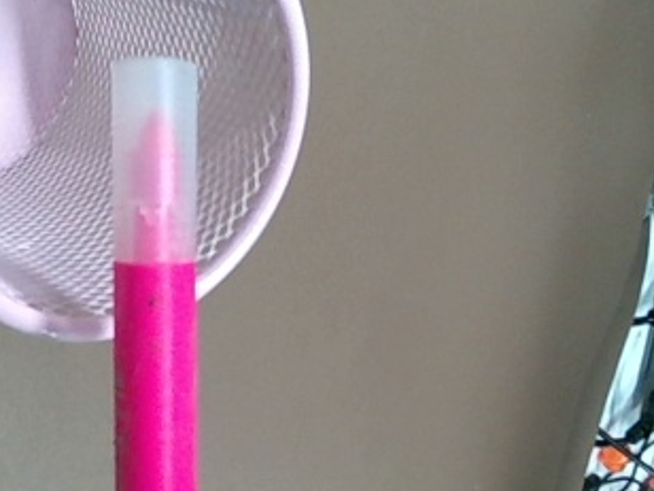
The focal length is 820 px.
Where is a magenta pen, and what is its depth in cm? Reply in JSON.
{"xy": [153, 86], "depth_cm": 13.8}
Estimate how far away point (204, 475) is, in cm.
36.8
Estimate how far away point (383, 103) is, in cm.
35.3
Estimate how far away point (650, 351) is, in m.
0.672
